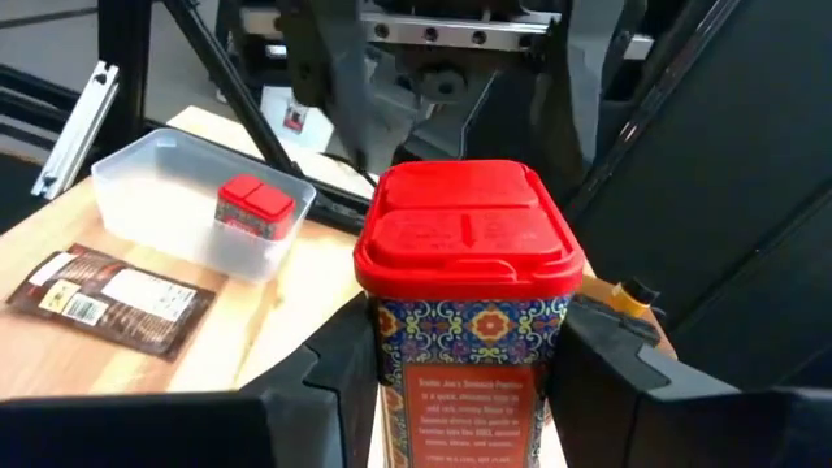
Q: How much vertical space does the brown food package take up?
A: 2.2cm
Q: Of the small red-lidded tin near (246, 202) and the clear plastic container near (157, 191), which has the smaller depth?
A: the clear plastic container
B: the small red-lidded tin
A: B
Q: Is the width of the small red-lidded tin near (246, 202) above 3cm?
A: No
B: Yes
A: B
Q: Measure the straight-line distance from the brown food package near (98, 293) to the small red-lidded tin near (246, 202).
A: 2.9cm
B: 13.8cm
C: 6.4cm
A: B
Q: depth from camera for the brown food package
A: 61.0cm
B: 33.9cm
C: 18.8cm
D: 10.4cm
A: B
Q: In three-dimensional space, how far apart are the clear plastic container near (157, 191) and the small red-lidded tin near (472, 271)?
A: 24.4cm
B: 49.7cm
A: B
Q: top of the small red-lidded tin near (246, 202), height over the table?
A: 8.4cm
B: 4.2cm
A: A
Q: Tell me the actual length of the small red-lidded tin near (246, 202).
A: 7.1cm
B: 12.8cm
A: A
